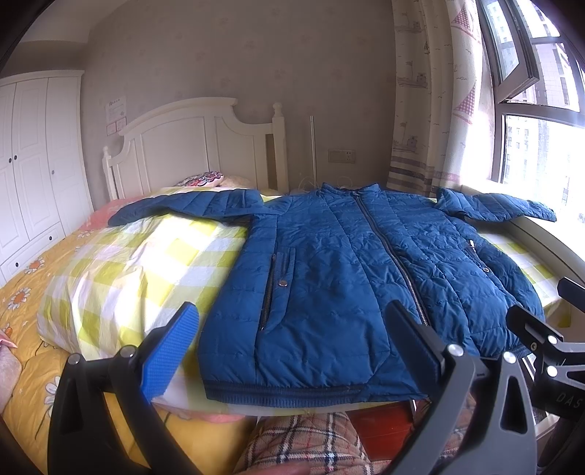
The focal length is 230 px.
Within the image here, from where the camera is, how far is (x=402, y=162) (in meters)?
1.049

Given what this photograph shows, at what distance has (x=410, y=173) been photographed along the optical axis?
1.034 metres

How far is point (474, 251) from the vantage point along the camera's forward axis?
32.8cm

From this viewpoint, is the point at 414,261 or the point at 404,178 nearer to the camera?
the point at 414,261

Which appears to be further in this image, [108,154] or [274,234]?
[108,154]

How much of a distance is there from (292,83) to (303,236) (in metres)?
1.188

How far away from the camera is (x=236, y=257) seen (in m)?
0.419

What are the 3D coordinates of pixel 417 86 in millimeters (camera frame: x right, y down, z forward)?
(655, -805, 832)

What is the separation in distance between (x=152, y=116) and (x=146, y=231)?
1275mm

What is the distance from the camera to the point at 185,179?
127.9 centimetres

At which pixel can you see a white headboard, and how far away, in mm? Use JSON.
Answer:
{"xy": [190, 145], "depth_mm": 1307}

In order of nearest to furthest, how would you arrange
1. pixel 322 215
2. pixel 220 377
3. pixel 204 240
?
pixel 220 377, pixel 204 240, pixel 322 215

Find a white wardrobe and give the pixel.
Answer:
(33,164)

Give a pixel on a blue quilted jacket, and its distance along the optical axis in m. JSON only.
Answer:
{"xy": [347, 277], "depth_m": 0.311}

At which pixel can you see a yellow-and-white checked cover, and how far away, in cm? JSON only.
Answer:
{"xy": [121, 270], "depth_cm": 34.8}

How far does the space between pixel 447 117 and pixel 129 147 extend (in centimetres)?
195.3

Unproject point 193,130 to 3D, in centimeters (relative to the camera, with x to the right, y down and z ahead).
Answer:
(-64.0, -72.5, 126.0)

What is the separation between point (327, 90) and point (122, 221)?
1.286 meters

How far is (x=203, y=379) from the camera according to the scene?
7.84 inches

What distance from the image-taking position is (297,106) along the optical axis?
1214mm

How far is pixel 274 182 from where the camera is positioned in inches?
55.28
